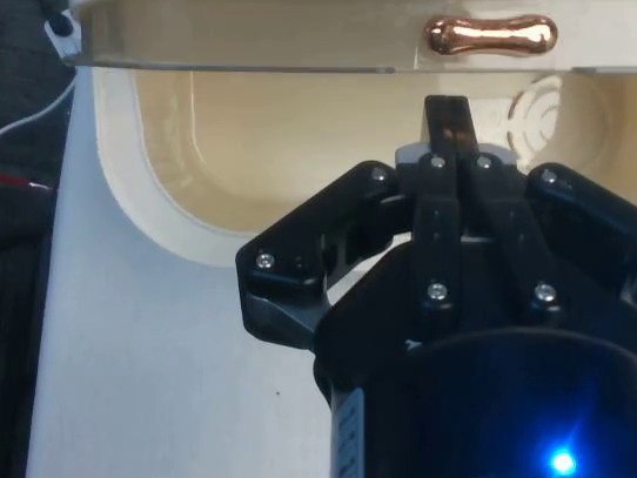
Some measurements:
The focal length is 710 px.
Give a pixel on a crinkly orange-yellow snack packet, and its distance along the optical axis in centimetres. I don't see a crinkly orange-yellow snack packet.
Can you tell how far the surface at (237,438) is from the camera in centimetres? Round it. 55 centimetres.
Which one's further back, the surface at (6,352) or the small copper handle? The surface at (6,352).
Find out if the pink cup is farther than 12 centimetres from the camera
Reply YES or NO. I can't spot any pink cup.
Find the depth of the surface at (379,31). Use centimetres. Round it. 26 centimetres.
